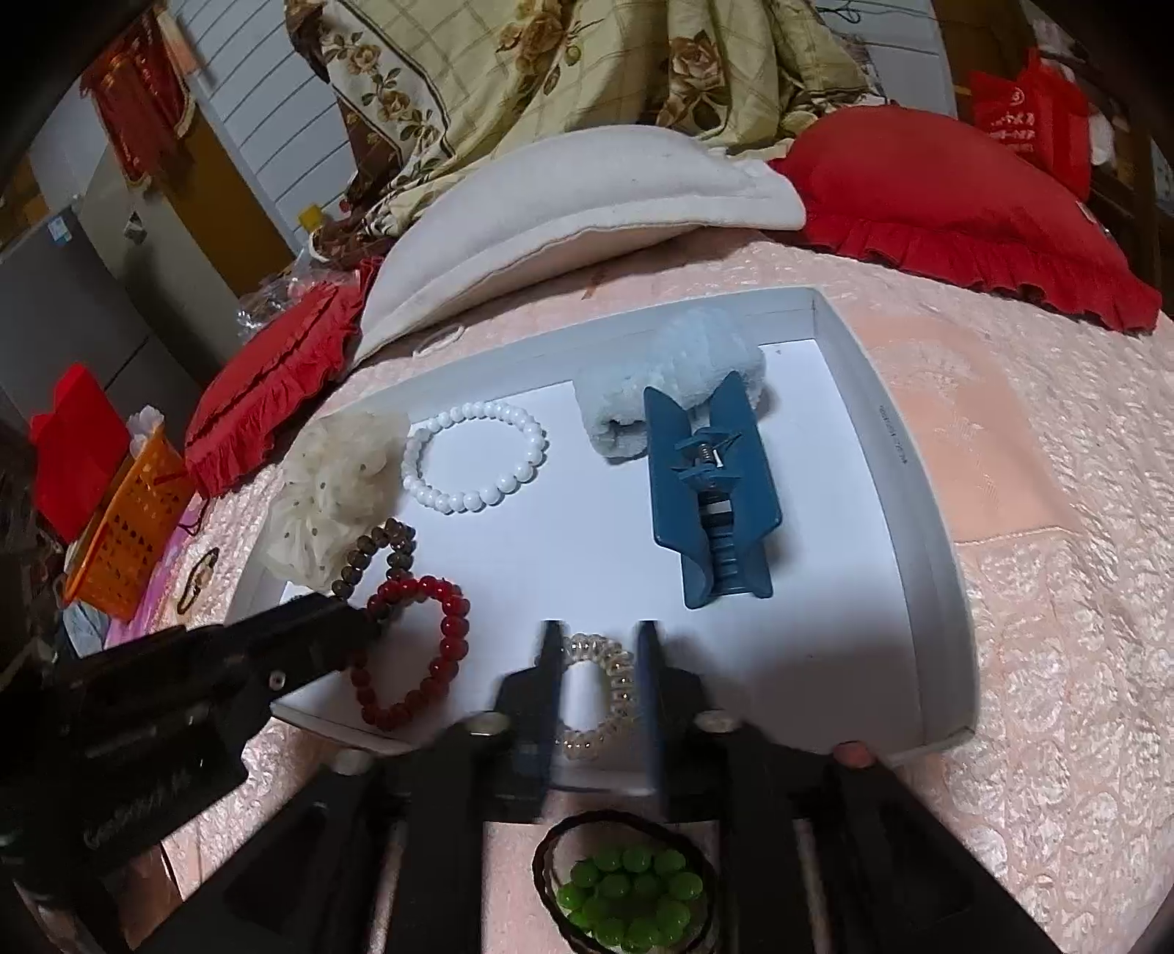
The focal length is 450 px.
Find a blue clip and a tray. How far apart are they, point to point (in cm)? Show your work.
Blue clip: at (715, 501), depth ≈ 13.1 cm
Tray: at (862, 641), depth ≈ 12.1 cm
Difference across the image ≈ 6.5 cm
Depth difference = 13.1 - 12.1 = 1.0 cm
Total distance = sqrt(difference across the image^2 + depth difference^2) = sqrt(6.5^2 + 1.0^2) = 6.6 cm
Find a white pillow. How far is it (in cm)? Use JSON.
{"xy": [572, 200], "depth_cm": 27.0}
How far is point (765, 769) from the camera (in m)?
0.061
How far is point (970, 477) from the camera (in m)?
0.131
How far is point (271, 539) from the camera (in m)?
0.224
